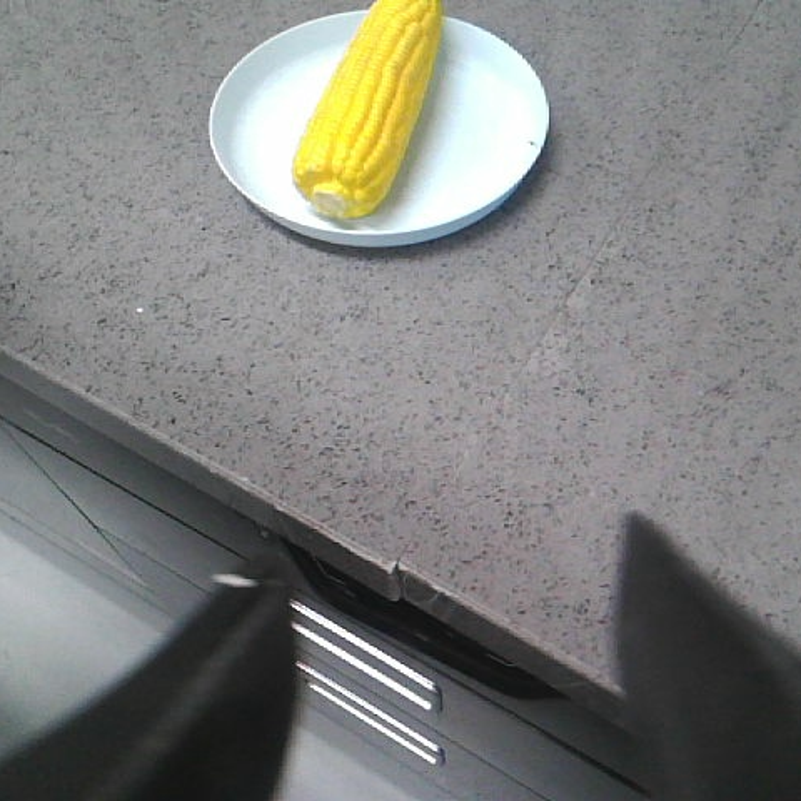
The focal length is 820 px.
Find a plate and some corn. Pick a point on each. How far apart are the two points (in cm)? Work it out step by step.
Plate: pixel (486, 115), depth ≈ 47.6 cm
Corn: pixel (356, 141), depth ≈ 40.8 cm
Difference across the image ≈ 7.6 cm
Depth difference = 47.6 − 40.8 = 6.8 cm
Straight-line distance = √(difference across the image² + depth difference²) = √(7.6² + 6.8²) = 10.2 cm
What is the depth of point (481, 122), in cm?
47.3
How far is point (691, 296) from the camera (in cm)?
40.5
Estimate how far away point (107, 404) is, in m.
0.373
